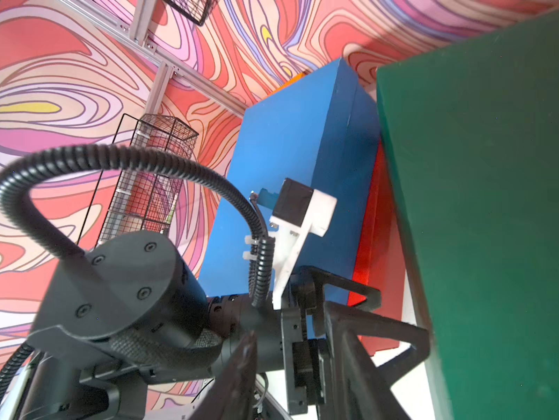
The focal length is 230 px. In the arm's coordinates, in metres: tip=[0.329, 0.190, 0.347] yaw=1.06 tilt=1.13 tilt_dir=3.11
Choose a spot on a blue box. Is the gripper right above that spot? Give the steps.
Blue box: at (285, 145)
Going straight down, the gripper lands at: (395, 342)
Offset right in the picture ≈ -0.131 m
Offset up in the picture ≈ 0.236 m
Picture right, in the arm's axes = (cos(yaw), sin(yaw)) = (cos(1.06), sin(1.06)) = (0.489, 0.872)
Picture up, in the arm's axes = (-sin(yaw), cos(yaw)) = (-0.872, 0.489)
Move = offset right × picture right + offset up × picture up = -0.131 × (0.489, 0.872) + 0.236 × (-0.872, 0.489) = (-0.270, 0.001) m
Target = tip + move = (0.329, 0.190) + (-0.270, 0.001) = (0.059, 0.191) m
Distance to move = √((-0.270)² + 0.001²) = 0.270 m
Lined up (within 0.02 m)? 0.270 ≥ 0.02, so no
